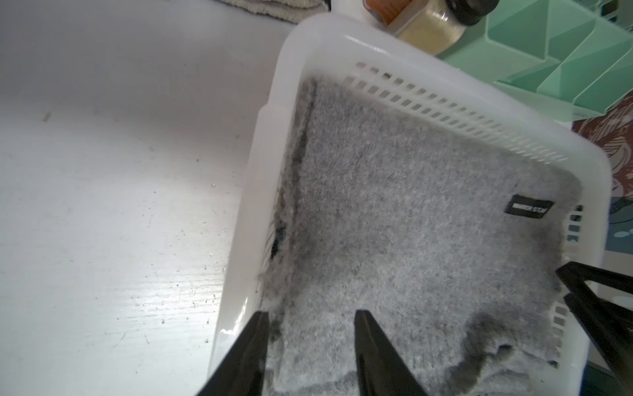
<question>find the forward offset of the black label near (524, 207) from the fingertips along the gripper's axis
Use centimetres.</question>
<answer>approx. 10.9 cm</answer>
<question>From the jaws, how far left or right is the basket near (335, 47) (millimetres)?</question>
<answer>right: 12 mm</answer>
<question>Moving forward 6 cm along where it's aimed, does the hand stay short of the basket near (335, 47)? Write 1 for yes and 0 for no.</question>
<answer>1</answer>
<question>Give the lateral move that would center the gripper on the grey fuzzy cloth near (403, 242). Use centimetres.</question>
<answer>right: 6.4 cm</answer>
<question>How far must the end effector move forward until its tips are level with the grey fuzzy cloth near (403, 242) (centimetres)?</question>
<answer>approx. 6.3 cm</answer>
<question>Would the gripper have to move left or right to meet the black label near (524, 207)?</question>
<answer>right</answer>
